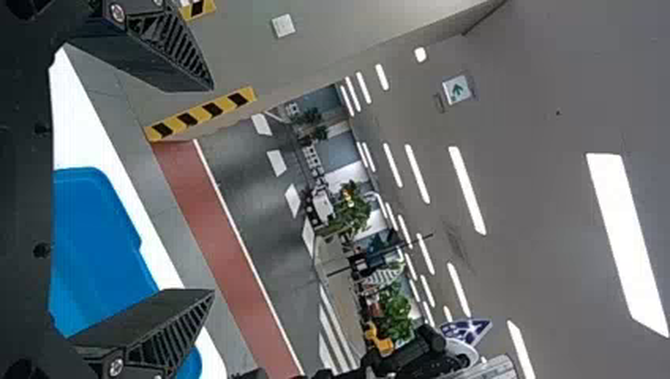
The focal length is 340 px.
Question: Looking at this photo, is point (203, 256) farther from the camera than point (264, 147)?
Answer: Nope.

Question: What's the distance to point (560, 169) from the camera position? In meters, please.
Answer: 2.58 m.

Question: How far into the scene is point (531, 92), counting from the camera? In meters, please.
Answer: 2.55 m.

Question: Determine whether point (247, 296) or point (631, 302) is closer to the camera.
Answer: Point (631, 302).

